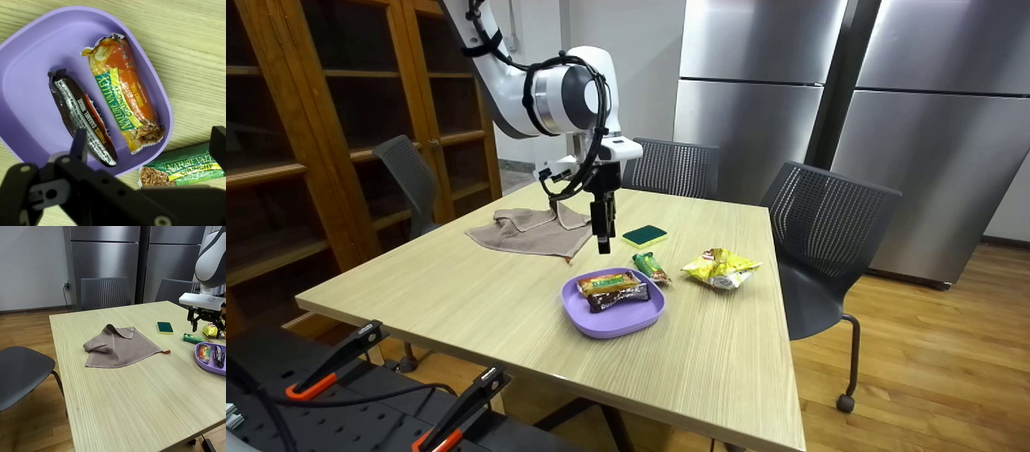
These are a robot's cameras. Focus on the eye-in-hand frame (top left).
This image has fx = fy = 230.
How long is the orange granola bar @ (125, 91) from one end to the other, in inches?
approx. 4.7 inches

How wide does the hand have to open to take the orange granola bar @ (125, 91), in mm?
approx. 40 millimeters

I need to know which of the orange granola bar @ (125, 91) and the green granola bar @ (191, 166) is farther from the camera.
the green granola bar

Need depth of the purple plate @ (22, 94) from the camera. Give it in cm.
approx. 26.4 centimeters

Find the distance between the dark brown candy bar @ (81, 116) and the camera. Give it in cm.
approx. 23.9 centimeters

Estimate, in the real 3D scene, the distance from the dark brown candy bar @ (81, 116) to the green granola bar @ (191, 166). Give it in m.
approx. 0.136 meters

